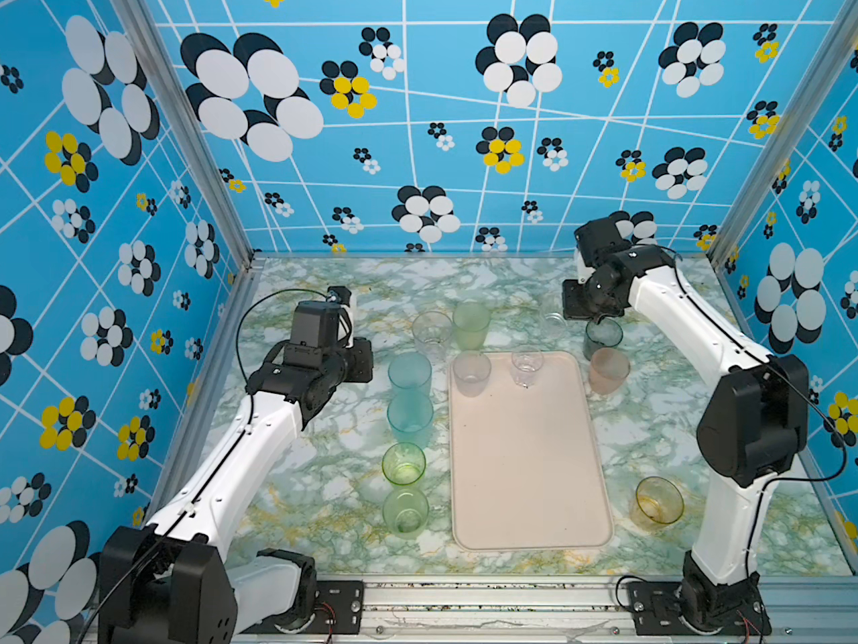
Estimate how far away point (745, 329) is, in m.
1.141
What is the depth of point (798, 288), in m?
0.992
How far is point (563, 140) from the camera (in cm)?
103.8
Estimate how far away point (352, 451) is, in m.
0.918
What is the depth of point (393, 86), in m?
0.944
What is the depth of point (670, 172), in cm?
109.4
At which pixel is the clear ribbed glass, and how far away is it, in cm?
(525, 361), 99.5 cm
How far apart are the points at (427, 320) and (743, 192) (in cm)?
76.7
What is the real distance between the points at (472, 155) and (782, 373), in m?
0.731
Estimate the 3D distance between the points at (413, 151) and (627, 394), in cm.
67.0
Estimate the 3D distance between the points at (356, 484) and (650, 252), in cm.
62.4
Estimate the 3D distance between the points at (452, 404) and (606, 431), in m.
0.298
